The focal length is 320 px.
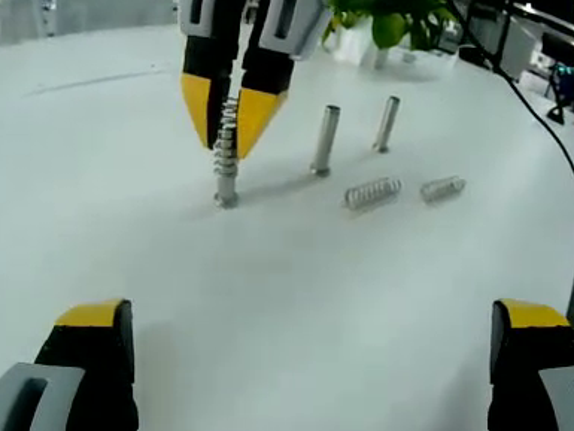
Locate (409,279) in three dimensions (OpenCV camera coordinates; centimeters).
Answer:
(7.5, 4.2, 18.3)

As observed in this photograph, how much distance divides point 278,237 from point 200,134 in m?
0.080

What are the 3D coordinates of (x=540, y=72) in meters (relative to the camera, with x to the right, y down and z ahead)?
(4.199, -2.198, 3.546)

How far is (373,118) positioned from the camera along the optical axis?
1.296 ft

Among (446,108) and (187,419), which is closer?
(187,419)

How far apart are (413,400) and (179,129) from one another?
0.299 meters

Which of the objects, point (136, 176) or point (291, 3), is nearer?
point (291, 3)

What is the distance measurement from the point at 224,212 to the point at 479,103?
0.691m

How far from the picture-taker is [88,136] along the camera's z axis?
26.3 cm

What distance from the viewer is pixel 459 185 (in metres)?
0.267

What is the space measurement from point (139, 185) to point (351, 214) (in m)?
0.160

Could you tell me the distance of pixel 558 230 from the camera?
241 millimetres

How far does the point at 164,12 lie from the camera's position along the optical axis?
877mm

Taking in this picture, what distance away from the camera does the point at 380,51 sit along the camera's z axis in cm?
66.0

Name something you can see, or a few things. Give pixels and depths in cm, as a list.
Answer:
- potted plant (389, 6): 52.8 cm

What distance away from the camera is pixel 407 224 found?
0.227 meters

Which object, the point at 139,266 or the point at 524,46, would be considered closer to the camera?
the point at 139,266

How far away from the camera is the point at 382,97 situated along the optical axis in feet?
1.596
